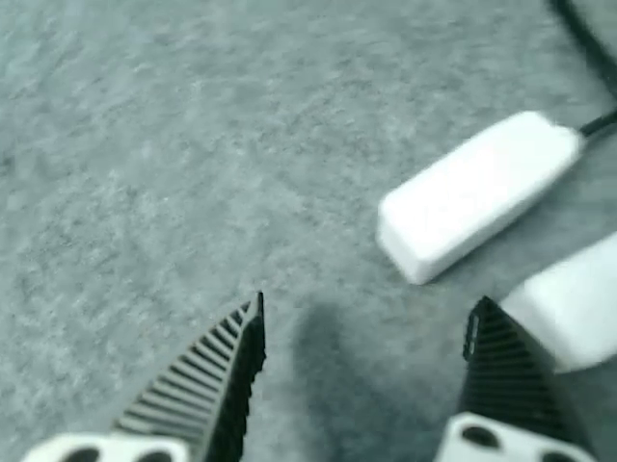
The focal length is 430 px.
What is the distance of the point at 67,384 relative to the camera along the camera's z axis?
0.488ft

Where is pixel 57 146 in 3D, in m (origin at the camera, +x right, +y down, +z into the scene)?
(-0.103, -0.035, 0.180)

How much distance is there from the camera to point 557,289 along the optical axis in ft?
0.35

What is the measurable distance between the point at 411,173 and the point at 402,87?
33 mm

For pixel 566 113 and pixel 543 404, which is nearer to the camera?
pixel 543 404

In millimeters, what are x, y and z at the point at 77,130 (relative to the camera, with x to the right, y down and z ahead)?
(-94, -42, 180)

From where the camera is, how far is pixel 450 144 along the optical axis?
5.65 inches

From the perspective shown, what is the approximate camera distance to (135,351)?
0.15m

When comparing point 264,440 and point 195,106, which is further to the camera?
point 195,106

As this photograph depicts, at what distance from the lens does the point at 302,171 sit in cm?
15.2

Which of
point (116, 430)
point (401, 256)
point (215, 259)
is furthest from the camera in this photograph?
point (215, 259)

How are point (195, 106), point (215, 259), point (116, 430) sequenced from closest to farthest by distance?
point (116, 430), point (215, 259), point (195, 106)

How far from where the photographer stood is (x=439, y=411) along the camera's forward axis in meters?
0.12

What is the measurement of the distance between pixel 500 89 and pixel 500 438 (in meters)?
0.12

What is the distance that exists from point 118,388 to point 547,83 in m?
0.17

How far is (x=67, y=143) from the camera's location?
0.18m

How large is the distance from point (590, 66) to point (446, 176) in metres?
0.07

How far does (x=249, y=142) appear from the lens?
0.16 metres

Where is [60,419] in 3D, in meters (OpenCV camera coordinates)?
(-0.082, 0.063, 0.146)

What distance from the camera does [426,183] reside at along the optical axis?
11.5 cm

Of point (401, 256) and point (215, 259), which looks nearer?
point (401, 256)

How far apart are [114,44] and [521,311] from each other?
18.8cm

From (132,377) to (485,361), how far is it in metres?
0.11
